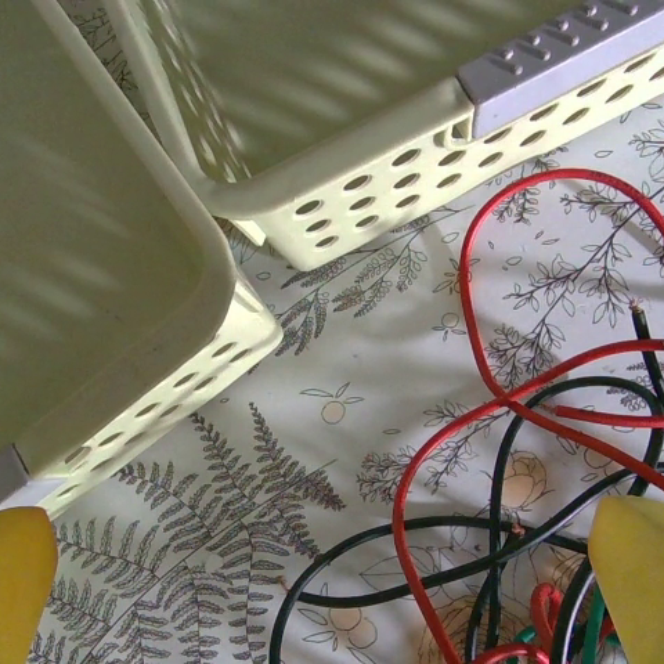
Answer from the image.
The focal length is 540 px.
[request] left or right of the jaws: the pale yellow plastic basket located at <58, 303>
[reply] left
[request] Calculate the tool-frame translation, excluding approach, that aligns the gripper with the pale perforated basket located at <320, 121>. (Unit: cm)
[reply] right 0.1 centimeters, then up 5.5 centimeters
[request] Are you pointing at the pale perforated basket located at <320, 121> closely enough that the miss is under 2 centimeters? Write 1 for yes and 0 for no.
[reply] 0
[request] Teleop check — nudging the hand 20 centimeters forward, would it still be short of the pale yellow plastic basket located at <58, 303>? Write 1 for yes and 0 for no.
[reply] 0
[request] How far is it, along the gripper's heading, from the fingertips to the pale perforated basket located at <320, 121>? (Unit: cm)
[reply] 15.5 centimeters
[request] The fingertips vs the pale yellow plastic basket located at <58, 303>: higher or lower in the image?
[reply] lower
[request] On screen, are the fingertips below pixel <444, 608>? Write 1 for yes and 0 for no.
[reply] 0
